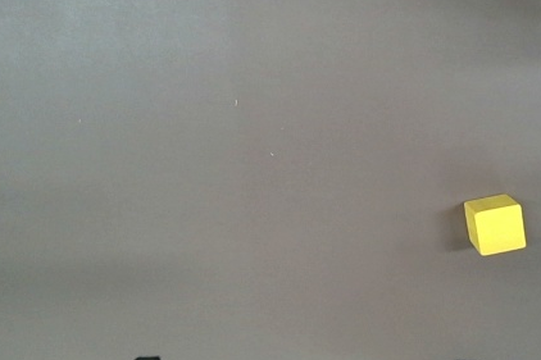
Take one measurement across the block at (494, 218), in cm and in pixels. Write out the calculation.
Real size ≈ 6.1 cm
Endpoints: (490, 197), (501, 253)
Apparent size = √((501 - 490)² + (253 - 197)²) = 57 px
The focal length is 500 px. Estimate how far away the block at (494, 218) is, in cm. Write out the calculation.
Distance = focal length × real size / apparent size = 500 × 6.1 / 57 = 53.5 cm
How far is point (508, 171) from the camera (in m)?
0.551
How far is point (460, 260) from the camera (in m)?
0.577
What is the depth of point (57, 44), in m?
0.518
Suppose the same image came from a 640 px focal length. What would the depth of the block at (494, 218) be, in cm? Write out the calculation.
Distance = focal length × real size / apparent size = 640 × 6.1 / 57 = 68.5 cm
